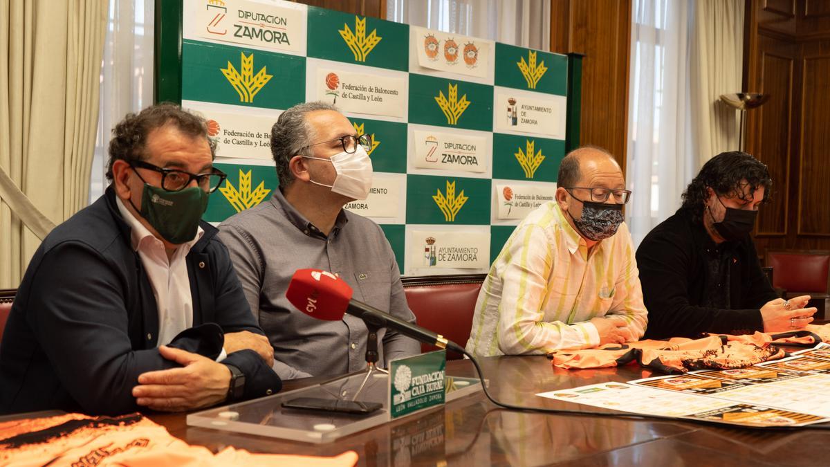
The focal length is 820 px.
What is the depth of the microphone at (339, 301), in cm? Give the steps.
Opposite edges: (292, 275), (462, 354)
Real size parallel to the image plane ≈ 32.2 cm
Size in pixels = sqrt((462 - 292)^2 + (354 - 275)^2) = 187 px
Depth = focal length * real size / size in pixels = 820 * 32.2 / 187 = 141.2 cm
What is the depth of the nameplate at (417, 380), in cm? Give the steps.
Opposite edges: (445, 351), (390, 418)
Real size parallel to the image plane ≈ 15.1 cm
Size in pixels = sqrt((445 - 390)^2 + (418 - 351)^2) = 87 px
Depth = focal length * real size / size in pixels = 820 * 15.1 / 87 = 142.3 cm
